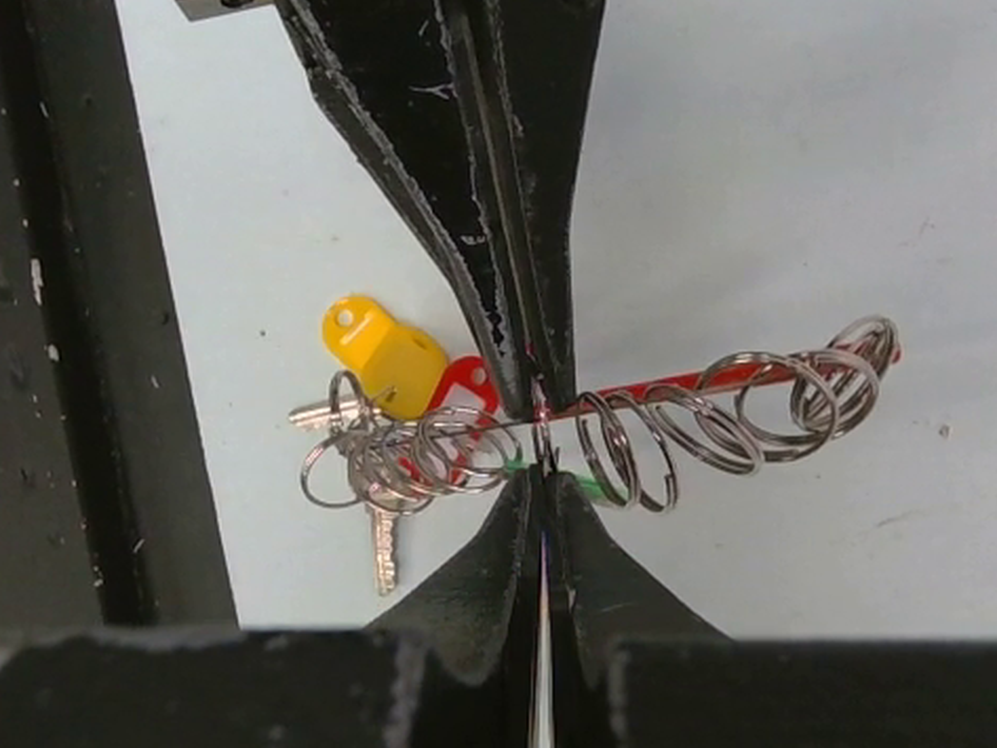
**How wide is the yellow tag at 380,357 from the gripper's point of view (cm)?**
Approx. 2.5 centimeters.

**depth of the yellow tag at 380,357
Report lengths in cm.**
Approx. 27.2 centimeters.

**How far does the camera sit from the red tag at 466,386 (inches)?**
Approx. 10.8 inches.

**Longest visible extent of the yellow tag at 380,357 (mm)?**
Approx. 46 millimeters.

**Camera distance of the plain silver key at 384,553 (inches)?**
Approx. 11.0 inches.

